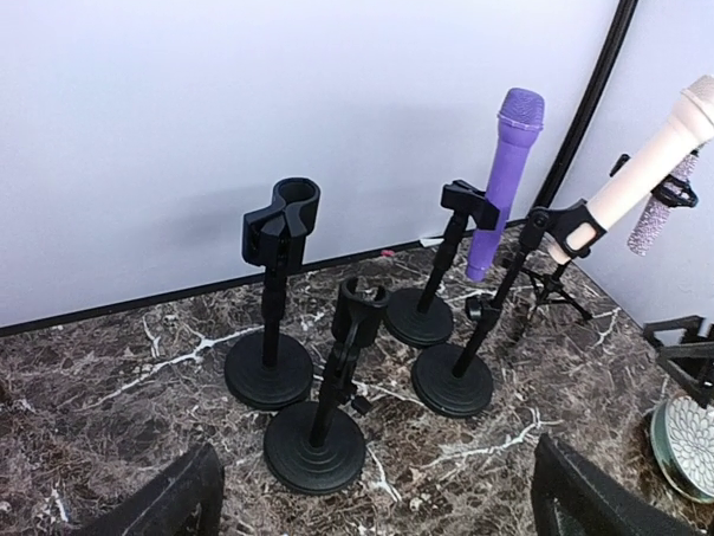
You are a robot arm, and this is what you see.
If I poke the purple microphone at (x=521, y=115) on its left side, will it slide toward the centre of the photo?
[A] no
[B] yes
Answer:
A
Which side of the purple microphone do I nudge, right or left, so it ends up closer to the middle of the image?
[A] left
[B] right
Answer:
B
